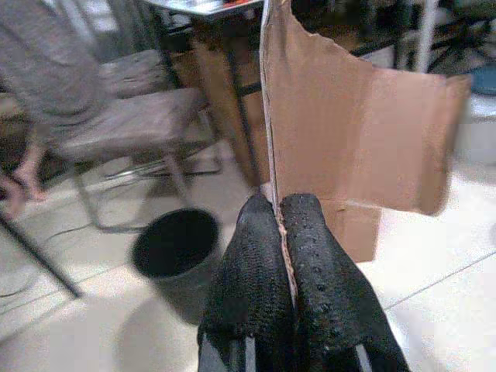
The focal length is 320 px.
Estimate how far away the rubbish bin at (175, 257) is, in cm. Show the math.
Real size: about 24.3 cm
Edge pixels: (163, 295), (192, 208)
Size in the image = sqrt((192 - 163)^2 + (295 - 208)^2) = 92 px
Distance from the camera = focal length * real size / size in the image = 320 * 24.3 / 92 = 84.5 cm
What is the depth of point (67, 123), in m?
1.023
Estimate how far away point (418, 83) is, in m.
0.175
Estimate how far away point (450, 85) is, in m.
0.172
